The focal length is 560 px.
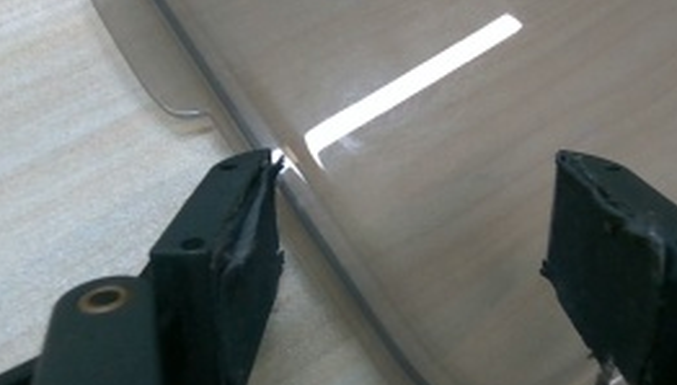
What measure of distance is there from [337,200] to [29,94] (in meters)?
0.068

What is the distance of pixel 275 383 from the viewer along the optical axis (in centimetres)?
9.2

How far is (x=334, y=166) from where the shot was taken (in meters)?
0.104

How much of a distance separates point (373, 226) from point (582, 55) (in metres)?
0.073

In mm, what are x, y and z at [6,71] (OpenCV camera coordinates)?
(-68, -25, 117)

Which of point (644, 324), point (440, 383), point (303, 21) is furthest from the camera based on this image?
point (303, 21)

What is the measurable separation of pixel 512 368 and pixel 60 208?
0.088 metres

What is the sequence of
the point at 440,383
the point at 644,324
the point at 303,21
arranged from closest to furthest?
the point at 644,324, the point at 440,383, the point at 303,21

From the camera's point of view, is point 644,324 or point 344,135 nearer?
point 644,324

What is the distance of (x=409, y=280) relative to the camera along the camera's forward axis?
0.327 ft

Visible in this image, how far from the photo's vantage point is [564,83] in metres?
0.126

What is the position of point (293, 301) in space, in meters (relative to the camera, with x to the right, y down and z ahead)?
(-0.007, 0.018, 0.096)

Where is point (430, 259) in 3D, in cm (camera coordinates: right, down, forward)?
(1.7, 1.2, 10.1)

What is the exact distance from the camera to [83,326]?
6.1cm

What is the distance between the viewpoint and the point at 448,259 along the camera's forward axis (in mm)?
102

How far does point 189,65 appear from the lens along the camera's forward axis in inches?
4.22

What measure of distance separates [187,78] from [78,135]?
0.027 m

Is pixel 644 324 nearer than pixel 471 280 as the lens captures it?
Yes

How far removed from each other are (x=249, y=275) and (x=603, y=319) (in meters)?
0.050

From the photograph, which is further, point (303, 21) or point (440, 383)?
point (303, 21)

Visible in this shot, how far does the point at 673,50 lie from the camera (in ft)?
0.459

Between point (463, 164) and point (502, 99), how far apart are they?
0.021 meters

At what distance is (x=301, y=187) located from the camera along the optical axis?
102 mm
